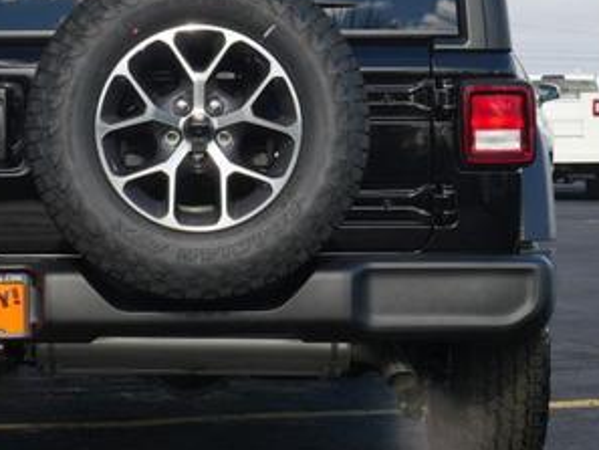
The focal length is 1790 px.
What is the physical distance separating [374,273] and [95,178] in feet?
2.72

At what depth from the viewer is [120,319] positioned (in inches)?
190

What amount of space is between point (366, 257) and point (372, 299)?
13cm

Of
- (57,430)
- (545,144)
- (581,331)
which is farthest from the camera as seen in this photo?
(581,331)

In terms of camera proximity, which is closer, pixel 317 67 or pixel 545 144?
pixel 317 67

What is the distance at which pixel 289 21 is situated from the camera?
15.1 feet

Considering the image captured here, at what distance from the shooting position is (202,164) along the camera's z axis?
4.62m

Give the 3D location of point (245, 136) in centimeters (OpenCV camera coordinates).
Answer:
(-14, -23, 469)

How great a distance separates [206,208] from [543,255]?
1061 mm

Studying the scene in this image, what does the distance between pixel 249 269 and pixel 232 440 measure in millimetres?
2189

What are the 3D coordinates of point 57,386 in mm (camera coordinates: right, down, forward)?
(-1081, 723, 8012)

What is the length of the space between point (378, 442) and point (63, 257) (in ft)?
7.00

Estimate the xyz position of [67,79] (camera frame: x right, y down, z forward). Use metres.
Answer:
(-0.60, -0.37, 4.58)

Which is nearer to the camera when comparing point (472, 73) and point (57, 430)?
point (472, 73)

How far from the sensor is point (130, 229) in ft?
15.0

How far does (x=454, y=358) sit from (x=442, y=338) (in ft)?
2.06

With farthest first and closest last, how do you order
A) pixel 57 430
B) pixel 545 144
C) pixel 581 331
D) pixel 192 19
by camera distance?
1. pixel 581 331
2. pixel 57 430
3. pixel 545 144
4. pixel 192 19

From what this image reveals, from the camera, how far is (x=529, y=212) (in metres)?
5.16

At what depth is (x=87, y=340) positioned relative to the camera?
16.1 ft

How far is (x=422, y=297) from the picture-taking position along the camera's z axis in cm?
492

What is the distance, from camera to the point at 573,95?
29.1 m

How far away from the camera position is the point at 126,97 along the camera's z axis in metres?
4.66

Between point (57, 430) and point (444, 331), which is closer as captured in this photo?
point (444, 331)
